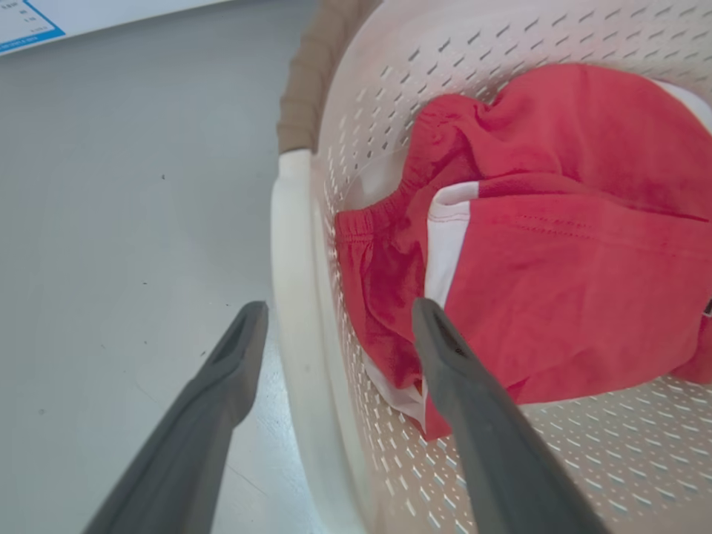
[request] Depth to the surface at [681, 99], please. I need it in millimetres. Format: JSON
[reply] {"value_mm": 200}
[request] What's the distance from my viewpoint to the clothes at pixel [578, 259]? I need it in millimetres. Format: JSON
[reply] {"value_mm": 170}
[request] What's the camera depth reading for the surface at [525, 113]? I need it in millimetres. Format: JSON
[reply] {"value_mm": 180}
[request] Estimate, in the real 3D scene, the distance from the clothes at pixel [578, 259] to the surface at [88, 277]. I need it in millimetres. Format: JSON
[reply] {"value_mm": 305}
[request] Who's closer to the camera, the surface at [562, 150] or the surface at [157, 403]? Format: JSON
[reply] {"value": "surface at [562, 150]"}
